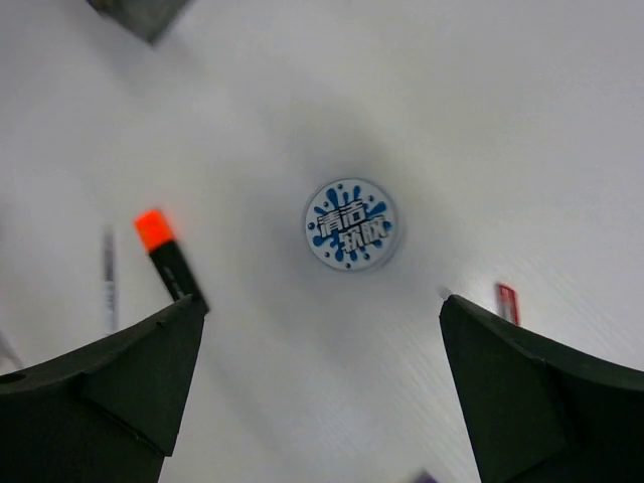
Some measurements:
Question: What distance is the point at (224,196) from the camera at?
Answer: About 13.5 inches

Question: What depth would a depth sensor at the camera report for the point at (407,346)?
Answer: About 12.0 inches

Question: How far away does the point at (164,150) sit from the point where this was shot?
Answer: About 14.0 inches

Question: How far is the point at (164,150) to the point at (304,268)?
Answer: About 6.6 inches

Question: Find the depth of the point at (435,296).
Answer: About 11.9 inches

